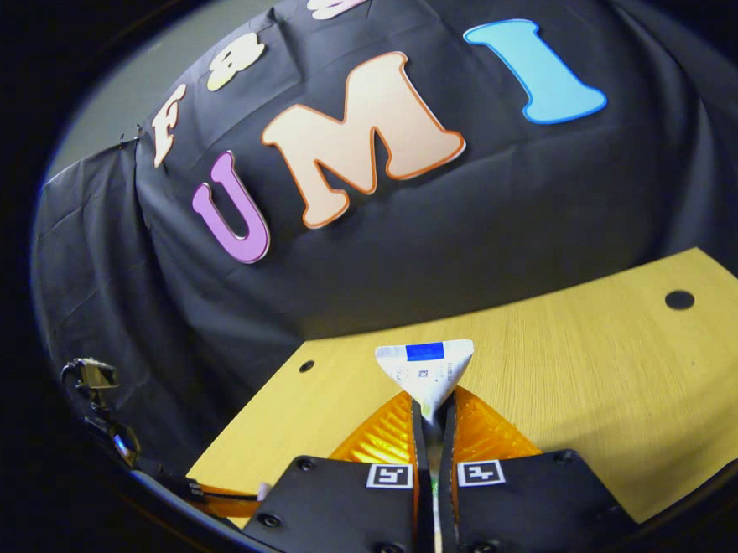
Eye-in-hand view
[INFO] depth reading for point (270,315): 79 centimeters.
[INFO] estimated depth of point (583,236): 38 centimeters.
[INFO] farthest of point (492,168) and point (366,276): Point (366,276).
